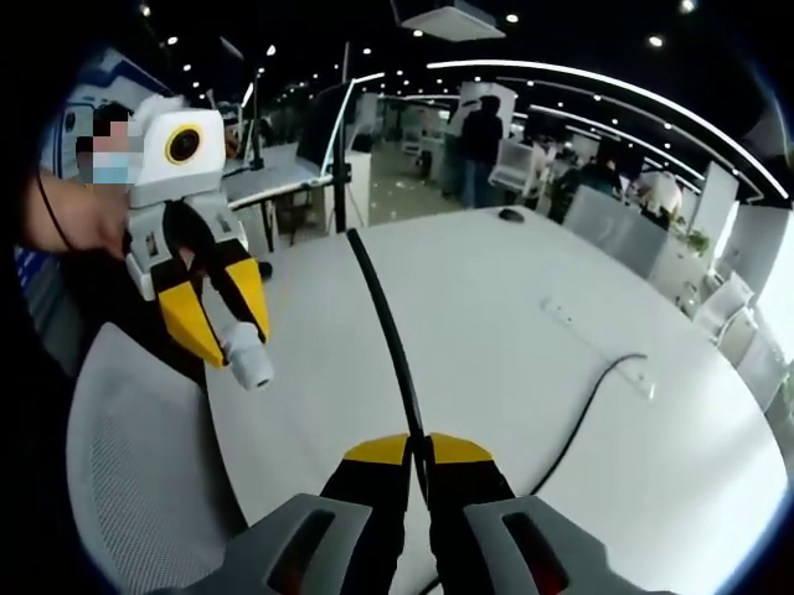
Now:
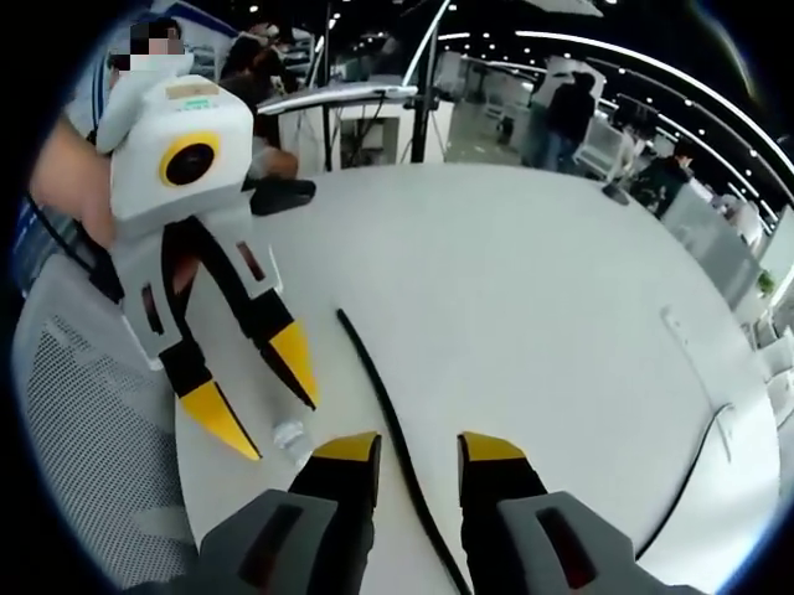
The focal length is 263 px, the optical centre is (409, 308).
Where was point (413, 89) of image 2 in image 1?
[329, 177]
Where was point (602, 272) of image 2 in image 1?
[482, 288]
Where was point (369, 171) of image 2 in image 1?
[305, 246]
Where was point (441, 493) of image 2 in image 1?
[377, 429]
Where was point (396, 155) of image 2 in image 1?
[324, 210]
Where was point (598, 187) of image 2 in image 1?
[495, 214]
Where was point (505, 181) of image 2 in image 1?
[407, 234]
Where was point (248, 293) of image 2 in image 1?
moved
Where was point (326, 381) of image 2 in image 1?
[306, 383]
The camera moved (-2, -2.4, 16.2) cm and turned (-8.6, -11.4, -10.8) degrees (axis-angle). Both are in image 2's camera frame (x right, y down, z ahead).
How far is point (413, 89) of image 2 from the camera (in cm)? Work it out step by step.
Same point in image 1: (329, 177)
Lens distortion: too large to triangulate
Depth ≈ 32.8 cm
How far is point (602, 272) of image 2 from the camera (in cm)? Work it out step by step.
Same point in image 1: (482, 288)
Lens distortion: too large to triangulate
Depth ≈ 29.3 cm
